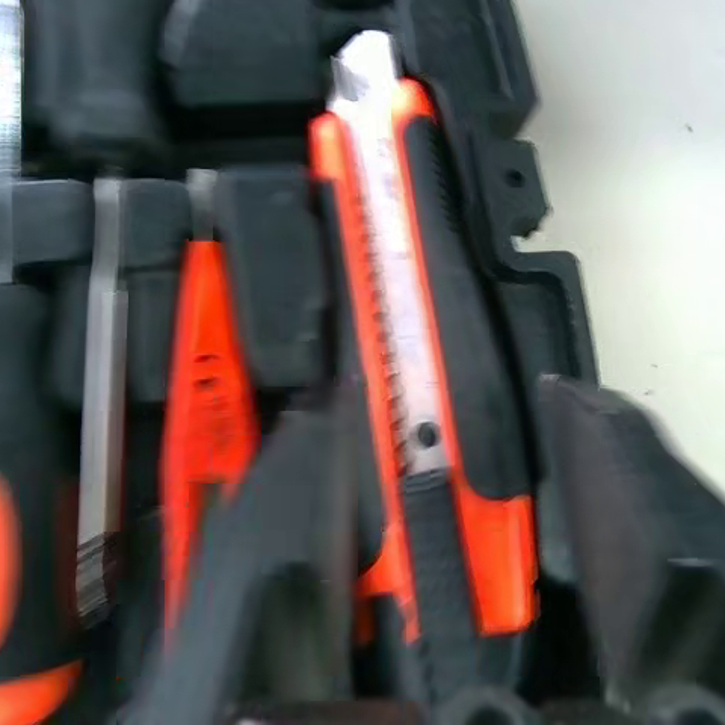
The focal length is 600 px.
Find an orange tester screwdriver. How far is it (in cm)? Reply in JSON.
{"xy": [210, 444], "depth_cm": 11.7}
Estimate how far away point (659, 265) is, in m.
0.163
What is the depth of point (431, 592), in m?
0.112
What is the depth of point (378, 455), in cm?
12.0
